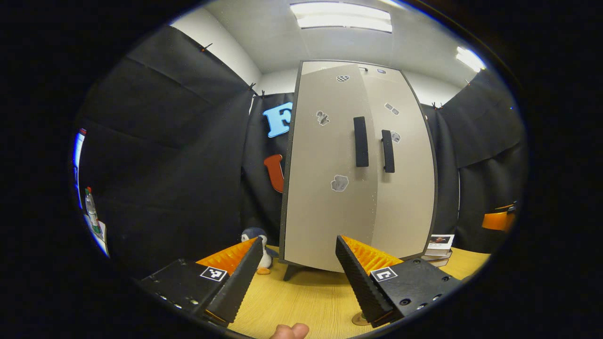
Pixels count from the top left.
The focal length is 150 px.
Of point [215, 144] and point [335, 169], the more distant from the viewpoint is point [215, 144].
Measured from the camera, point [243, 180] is 100 cm away.
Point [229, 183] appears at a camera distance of 88 cm.
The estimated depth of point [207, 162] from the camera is 71 cm.
